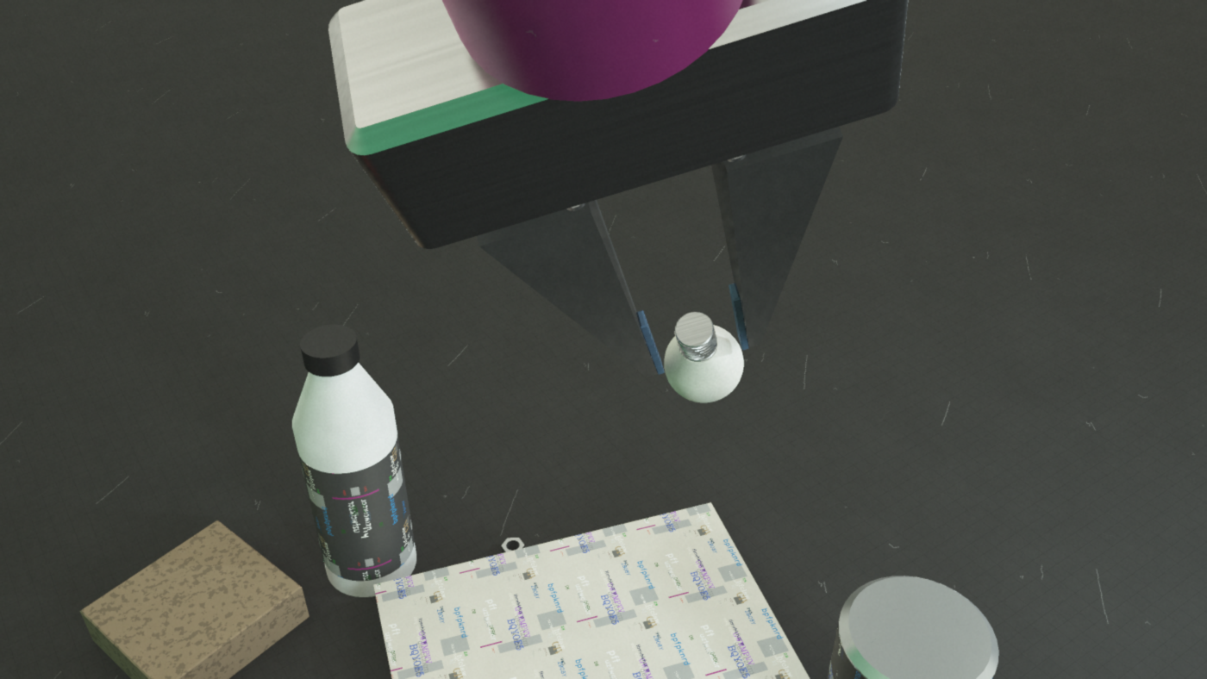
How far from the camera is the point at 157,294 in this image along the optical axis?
92.9 cm

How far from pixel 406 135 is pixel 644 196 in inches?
34.91

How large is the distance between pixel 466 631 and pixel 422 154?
472 mm

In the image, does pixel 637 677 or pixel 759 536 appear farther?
pixel 759 536

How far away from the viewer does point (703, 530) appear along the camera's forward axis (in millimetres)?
676

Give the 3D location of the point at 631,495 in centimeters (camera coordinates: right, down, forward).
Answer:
(1.9, 10.7, 73.5)

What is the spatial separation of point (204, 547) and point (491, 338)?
0.296m

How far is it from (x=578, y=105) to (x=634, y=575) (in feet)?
1.625

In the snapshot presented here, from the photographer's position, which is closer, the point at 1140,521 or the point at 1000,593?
the point at 1000,593

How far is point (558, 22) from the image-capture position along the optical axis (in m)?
0.157

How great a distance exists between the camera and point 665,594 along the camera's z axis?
0.635m

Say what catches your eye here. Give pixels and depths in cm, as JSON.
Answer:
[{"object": "bottle", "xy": [352, 466], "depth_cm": 60.1}, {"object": "box", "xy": [196, 610], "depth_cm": 62.2}]

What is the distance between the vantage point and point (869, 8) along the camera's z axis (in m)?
0.182

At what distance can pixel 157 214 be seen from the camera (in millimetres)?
1037

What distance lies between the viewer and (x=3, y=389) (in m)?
0.828

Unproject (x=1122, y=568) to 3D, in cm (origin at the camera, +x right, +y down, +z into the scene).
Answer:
(32.9, 14.5, 68.3)

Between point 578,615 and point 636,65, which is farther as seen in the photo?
point 578,615

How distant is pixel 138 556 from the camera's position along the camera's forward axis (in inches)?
27.28
